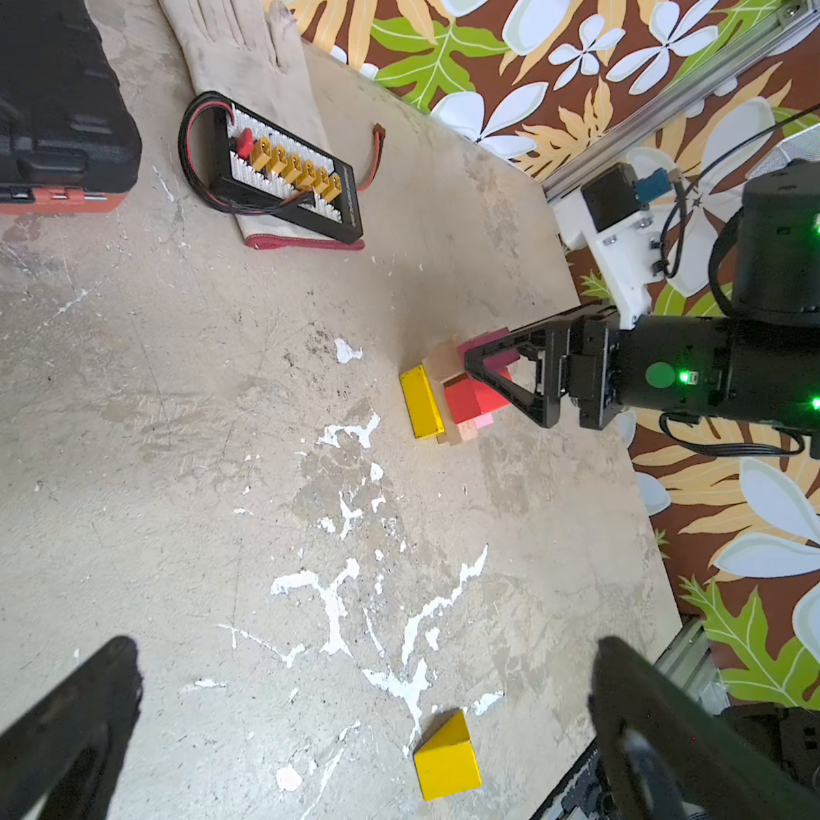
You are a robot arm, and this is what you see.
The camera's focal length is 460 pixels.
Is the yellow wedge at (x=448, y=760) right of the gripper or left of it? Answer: right
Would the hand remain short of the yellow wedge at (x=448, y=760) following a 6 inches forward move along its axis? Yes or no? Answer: No
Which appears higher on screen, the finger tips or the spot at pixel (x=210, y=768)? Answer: The finger tips
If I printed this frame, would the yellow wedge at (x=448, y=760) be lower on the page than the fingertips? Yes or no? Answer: Yes
